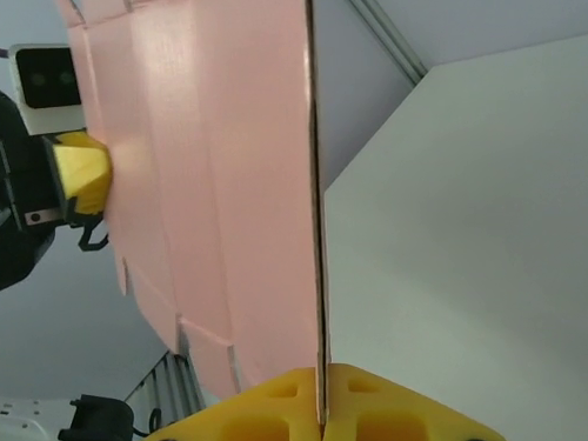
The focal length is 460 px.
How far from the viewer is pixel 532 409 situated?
315 mm

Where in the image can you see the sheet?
(212,169)

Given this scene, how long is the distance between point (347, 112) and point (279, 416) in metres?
0.86

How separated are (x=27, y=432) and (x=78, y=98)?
1.221 ft

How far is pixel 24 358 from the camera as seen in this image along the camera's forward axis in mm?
807

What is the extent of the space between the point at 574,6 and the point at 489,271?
370 millimetres

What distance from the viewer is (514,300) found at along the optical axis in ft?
1.27

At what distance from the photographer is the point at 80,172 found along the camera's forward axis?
239 mm

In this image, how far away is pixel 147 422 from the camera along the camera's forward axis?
749 millimetres

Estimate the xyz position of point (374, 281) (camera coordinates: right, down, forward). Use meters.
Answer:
(0.098, 0.074, 0.552)

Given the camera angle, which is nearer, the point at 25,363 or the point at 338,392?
the point at 338,392

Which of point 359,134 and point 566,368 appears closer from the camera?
point 566,368

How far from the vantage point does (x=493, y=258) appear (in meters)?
0.44

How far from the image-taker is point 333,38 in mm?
853

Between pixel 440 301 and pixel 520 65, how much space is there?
15.77 inches

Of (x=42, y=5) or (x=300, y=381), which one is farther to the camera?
(x=42, y=5)

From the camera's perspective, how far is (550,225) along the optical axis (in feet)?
1.35

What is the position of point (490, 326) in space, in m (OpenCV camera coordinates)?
(0.170, 0.091, 0.387)
